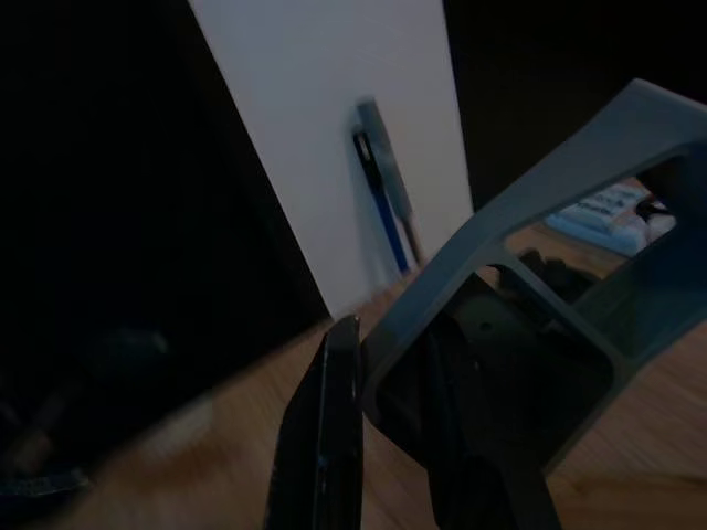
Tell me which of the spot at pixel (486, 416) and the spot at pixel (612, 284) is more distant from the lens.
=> Between the spot at pixel (486, 416) and the spot at pixel (612, 284), the more distant from the lens is the spot at pixel (612, 284).
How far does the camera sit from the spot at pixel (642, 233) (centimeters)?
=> Relative to the camera, the spot at pixel (642, 233) sits at a depth of 29.9 cm.
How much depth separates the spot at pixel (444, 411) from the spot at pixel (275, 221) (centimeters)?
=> In this image, the spot at pixel (275, 221) is behind the spot at pixel (444, 411) by roughly 61.0 cm.
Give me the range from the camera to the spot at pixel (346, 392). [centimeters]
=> The estimated depth of the spot at pixel (346, 392) from the camera is 7.8 cm.
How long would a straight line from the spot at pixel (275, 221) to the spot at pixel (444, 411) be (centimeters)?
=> As the crow flies, the spot at pixel (275, 221) to the spot at pixel (444, 411) is 63.0 cm.
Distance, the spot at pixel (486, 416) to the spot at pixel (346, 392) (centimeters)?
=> The actual distance between the spot at pixel (486, 416) and the spot at pixel (346, 392) is close to 2.3 cm.
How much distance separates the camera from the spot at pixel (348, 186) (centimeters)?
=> From where the picture was taken, the spot at pixel (348, 186) is about 72.7 cm away.
